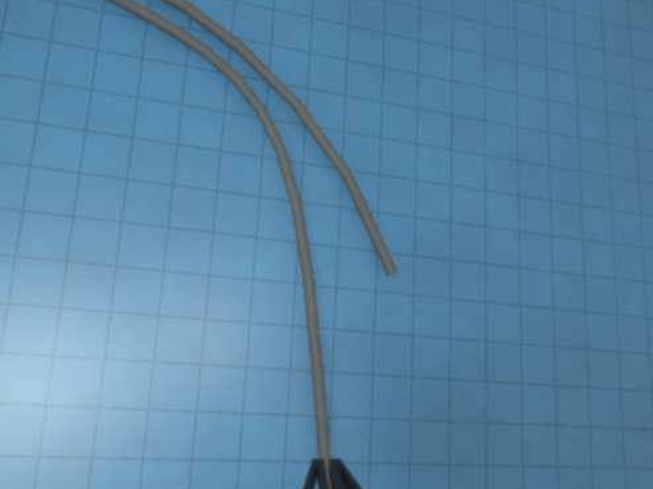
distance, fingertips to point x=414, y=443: 130 mm
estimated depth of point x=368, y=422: 226 mm
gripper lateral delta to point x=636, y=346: right: 210 mm
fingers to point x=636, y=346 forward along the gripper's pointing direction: 150 mm
